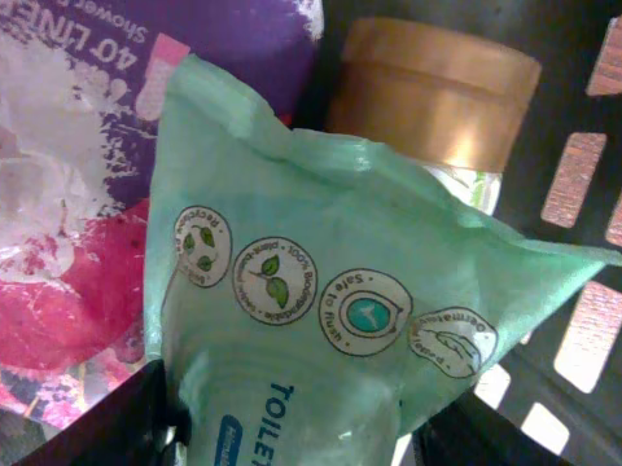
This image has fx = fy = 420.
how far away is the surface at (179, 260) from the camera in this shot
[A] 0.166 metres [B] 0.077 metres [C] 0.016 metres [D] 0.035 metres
B
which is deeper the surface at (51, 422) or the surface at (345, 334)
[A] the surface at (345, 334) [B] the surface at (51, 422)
B
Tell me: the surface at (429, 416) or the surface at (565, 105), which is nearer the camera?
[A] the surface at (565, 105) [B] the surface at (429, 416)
B
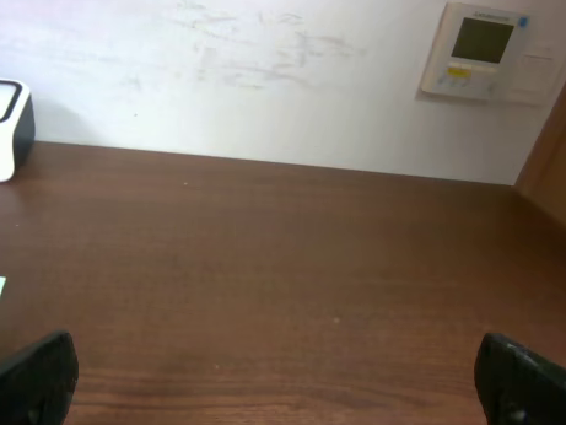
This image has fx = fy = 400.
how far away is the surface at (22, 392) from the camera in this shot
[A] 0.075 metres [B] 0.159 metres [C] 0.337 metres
A
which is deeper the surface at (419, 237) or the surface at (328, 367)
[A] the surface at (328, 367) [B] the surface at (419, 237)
B
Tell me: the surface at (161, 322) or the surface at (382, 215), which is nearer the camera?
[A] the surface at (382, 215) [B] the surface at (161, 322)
B
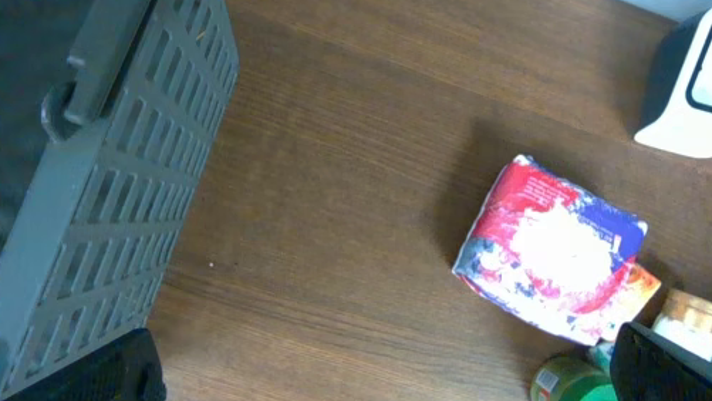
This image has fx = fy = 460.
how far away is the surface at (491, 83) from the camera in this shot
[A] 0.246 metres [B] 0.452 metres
B
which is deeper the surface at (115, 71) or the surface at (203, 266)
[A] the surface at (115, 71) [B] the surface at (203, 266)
B
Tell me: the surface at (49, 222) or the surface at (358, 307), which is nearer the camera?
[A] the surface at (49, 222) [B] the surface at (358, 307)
A
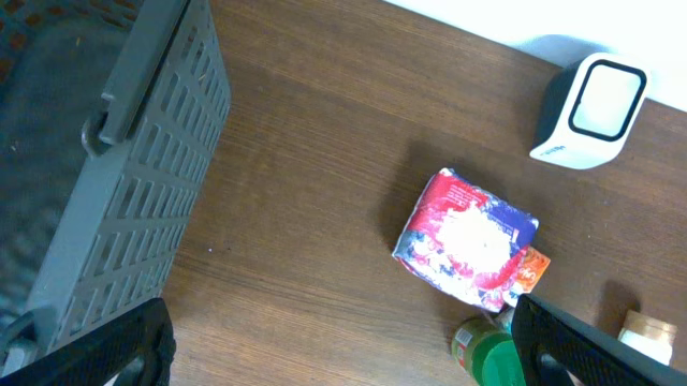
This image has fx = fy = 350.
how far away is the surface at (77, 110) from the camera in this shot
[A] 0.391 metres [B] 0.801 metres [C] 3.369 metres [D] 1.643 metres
A
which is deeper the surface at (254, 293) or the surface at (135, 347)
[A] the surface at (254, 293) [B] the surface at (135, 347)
A
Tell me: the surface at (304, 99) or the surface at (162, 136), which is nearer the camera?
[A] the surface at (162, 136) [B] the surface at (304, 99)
A
